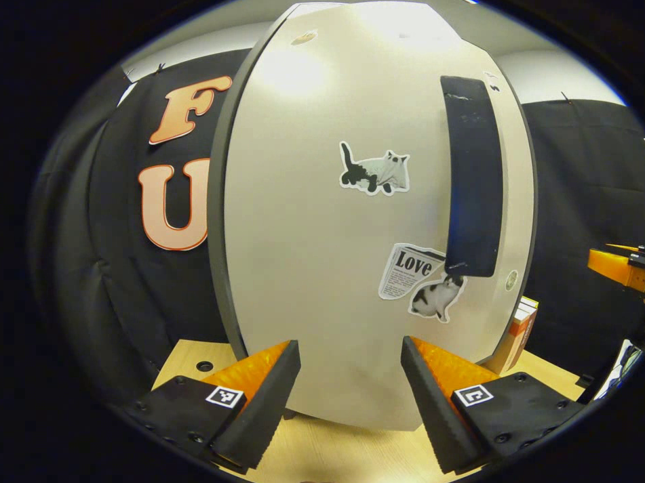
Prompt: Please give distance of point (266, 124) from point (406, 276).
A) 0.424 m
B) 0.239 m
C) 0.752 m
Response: B)

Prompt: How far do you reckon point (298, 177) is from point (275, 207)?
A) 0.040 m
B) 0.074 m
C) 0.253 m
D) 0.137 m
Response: A)

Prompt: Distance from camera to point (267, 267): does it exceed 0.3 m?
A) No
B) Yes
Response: A)

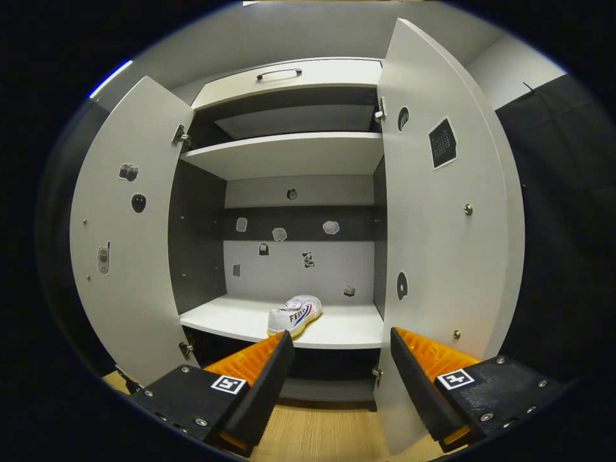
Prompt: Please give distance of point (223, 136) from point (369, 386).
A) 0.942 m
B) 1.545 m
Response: A)

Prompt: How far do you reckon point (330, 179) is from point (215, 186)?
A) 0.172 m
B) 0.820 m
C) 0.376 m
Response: C)

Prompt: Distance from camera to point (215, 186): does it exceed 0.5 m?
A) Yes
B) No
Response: A)

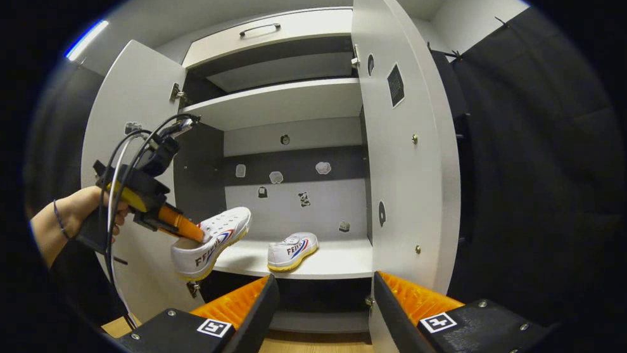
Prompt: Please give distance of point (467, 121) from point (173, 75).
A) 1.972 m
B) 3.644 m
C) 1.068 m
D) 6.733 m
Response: C)

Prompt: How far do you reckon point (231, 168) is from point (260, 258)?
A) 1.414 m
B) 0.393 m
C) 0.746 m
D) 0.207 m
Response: B)

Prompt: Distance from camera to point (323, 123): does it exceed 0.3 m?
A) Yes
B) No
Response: A)

